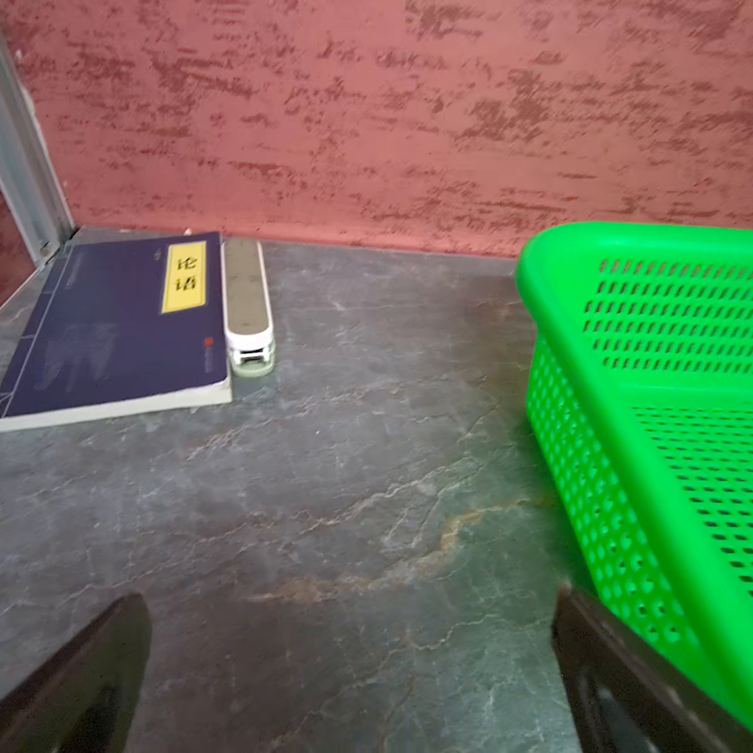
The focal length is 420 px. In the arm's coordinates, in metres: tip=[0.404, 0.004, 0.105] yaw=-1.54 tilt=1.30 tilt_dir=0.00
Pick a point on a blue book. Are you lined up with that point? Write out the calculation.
Blue book: pixel (120, 327)
Where the gripper would land if lowered vertically: (333, 717)
Offset right in the picture ≈ -0.152 m
Offset up in the picture ≈ 0.200 m
Picture right, in the arm's axes = (cos(yaw), sin(yaw)) = (cos(-1.54), sin(-1.54)) = (0.031, -1.000)
Picture up, in the arm's axes = (-sin(yaw), cos(yaw)) = (1.000, 0.031)
Move = offset right * picture right + offset up * picture up = -0.152 * (0.031, -1.000) + 0.200 * (1.000, 0.031) = (0.195, 0.158) m
Goal = tip + move = (0.404, 0.004) + (0.195, 0.158) = (0.599, 0.162) m
Distance to move = sqrt(0.195^2 + 0.158^2) = 0.251 m
Lined up (within 0.02 m)? 0.251 >= 0.02, so no
